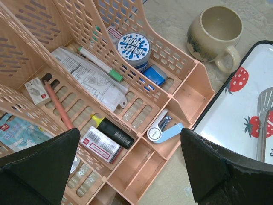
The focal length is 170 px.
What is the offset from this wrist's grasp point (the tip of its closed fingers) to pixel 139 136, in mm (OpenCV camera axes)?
(10, 24, 101)

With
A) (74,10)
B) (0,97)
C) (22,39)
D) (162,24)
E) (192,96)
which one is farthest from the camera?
(162,24)

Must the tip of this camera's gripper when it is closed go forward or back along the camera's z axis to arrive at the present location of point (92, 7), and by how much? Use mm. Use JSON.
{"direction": "forward", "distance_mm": 59}

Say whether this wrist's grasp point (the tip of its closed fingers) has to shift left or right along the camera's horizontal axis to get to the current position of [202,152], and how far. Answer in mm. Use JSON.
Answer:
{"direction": "right", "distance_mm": 47}

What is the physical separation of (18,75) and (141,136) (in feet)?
0.875

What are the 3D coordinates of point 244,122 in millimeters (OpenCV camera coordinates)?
(225, 40, 350)

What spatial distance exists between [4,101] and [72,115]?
5.63 inches

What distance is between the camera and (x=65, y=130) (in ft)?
1.073

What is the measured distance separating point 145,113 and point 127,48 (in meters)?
0.135

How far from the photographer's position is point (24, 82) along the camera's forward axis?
34.0cm

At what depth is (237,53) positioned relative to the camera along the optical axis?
1.013 ft

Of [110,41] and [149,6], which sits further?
[149,6]

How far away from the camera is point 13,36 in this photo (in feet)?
0.853

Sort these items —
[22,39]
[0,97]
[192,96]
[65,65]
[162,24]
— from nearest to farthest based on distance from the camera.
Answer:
[0,97] < [22,39] < [65,65] < [192,96] < [162,24]

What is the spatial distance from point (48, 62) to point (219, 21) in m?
0.360

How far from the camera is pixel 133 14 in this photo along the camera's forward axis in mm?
298

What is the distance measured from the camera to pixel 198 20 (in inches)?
12.46

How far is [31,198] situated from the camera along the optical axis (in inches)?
3.23

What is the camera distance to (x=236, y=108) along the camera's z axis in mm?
358

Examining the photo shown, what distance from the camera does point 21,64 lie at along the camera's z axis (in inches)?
12.05

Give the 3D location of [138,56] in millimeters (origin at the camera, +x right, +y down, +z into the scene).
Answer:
(0, -86, 301)

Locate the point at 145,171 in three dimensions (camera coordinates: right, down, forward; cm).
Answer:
(1.3, 12.6, 31.1)

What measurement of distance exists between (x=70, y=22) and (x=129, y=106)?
0.195m

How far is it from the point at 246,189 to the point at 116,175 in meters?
0.271

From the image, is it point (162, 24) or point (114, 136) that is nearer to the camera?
point (114, 136)

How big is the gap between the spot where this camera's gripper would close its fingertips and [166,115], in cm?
16.5
